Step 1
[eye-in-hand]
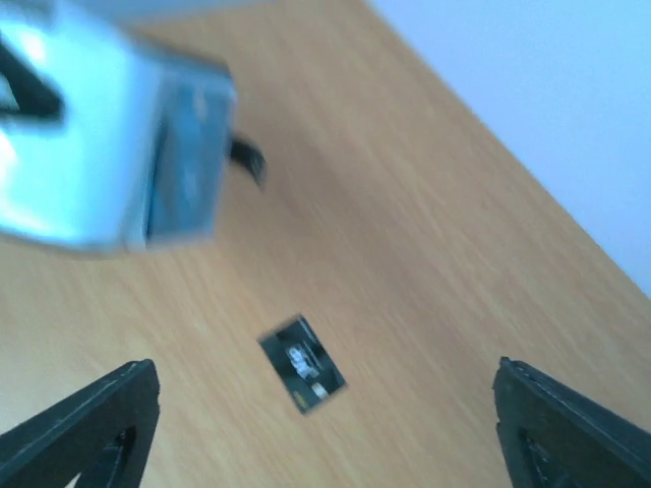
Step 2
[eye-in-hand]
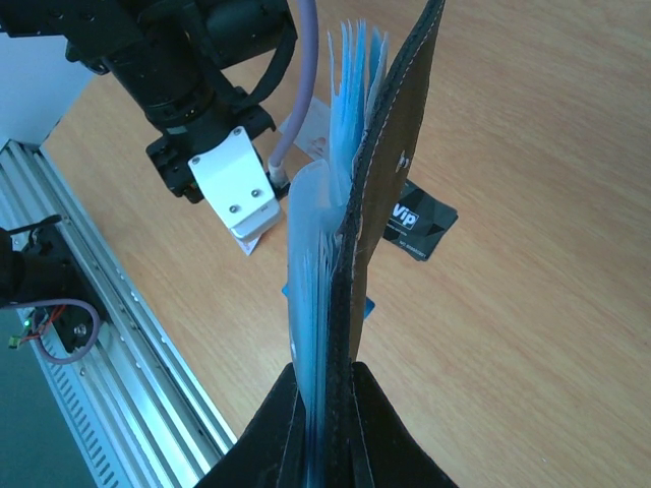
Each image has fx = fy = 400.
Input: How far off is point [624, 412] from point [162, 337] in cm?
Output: about 43.1 cm
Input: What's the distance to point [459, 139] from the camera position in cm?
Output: about 36.7 cm
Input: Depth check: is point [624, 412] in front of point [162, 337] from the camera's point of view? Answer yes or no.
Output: yes
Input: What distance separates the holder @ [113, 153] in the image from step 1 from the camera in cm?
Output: about 17.3 cm
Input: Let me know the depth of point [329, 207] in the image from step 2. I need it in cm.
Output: about 8.9 cm
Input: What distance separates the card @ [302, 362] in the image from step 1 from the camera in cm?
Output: about 39.1 cm
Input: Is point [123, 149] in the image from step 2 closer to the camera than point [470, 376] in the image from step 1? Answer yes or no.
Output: no
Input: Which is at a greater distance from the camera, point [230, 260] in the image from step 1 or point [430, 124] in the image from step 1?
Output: point [430, 124] in the image from step 1
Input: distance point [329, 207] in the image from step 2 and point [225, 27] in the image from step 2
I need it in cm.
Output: about 20.7 cm
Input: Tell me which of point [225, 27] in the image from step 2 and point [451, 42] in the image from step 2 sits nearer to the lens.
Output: point [225, 27] in the image from step 2
